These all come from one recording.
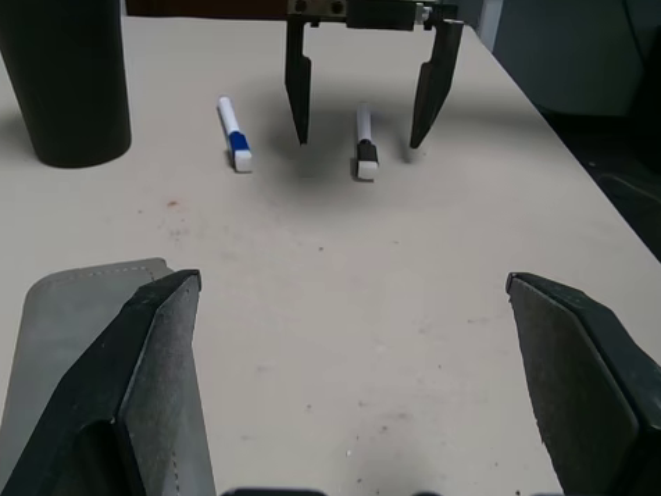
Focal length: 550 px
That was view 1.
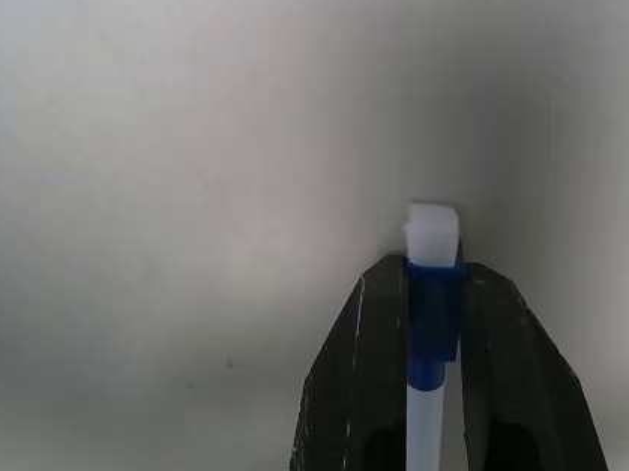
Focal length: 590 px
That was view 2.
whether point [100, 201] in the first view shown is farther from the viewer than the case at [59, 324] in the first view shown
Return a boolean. True
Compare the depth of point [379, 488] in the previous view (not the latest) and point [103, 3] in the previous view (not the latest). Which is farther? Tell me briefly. Point [103, 3] in the previous view (not the latest).
